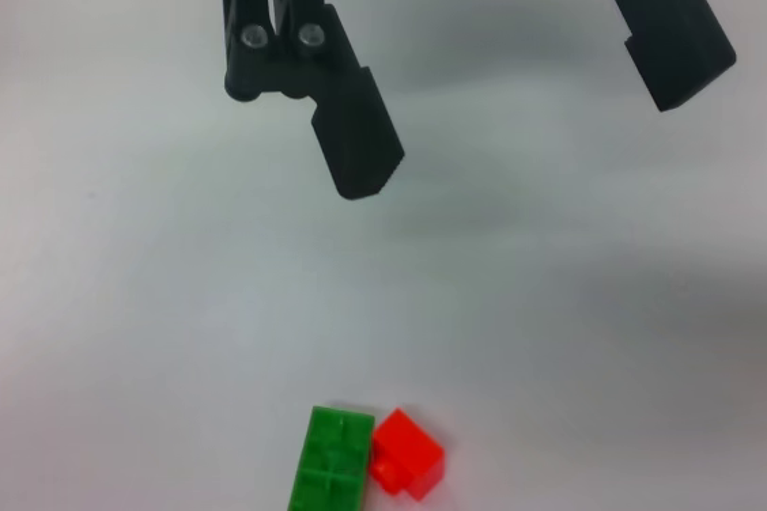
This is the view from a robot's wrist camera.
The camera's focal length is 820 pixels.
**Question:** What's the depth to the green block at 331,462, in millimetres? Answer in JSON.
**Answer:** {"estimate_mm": 202}

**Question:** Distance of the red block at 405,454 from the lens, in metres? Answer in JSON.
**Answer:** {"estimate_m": 0.20}

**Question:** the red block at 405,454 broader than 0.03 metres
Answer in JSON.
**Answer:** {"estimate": false}

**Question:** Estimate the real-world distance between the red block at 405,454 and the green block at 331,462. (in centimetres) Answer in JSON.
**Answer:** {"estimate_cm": 2}

